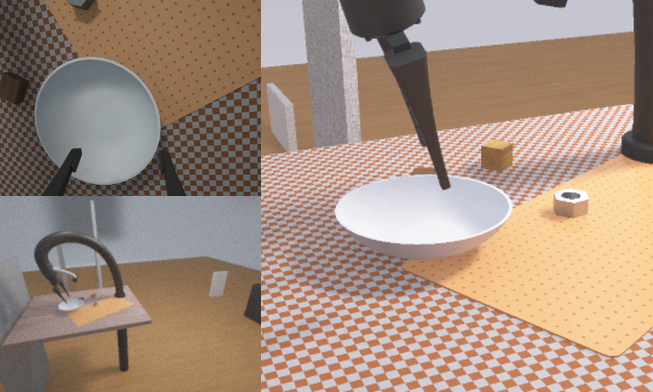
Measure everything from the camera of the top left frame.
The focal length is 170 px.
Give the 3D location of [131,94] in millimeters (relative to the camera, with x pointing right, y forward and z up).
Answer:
(1, 222, 4)

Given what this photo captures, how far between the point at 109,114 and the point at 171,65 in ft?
0.340

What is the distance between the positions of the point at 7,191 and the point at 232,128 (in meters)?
0.379

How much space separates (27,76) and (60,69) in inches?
3.41

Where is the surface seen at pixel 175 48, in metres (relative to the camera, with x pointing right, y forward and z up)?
(0.055, 0.211, 0.060)

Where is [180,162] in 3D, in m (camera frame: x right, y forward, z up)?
(0.069, 0.237, -0.089)

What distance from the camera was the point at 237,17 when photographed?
0.192 meters

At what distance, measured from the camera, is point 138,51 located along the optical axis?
0.220 metres

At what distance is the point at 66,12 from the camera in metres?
0.230

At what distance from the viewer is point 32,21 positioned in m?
0.244

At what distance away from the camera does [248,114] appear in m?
0.209

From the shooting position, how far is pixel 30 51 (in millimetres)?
253

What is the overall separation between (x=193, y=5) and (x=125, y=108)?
147 mm

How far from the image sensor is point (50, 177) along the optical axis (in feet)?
0.939

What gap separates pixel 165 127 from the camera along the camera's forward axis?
0.763 feet

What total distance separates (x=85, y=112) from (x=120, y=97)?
2.18 inches

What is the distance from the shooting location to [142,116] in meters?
0.221

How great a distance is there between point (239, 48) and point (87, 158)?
0.238 meters
